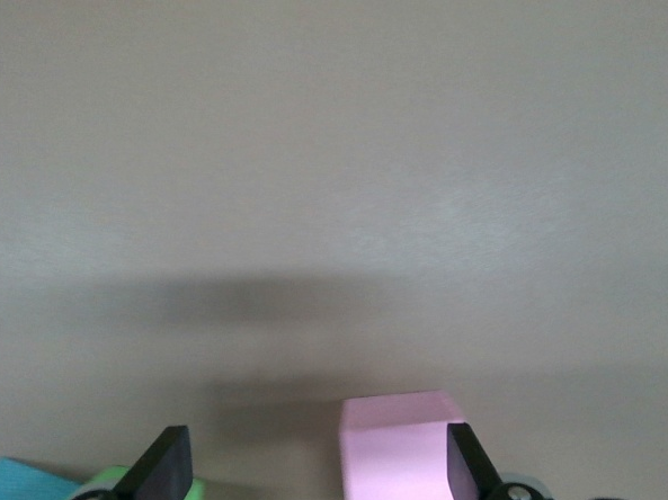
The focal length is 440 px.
Lining the jaws up with the pink block at pixel x=397, y=492 requires a translation of 1 inch to the right and 2 inches down.
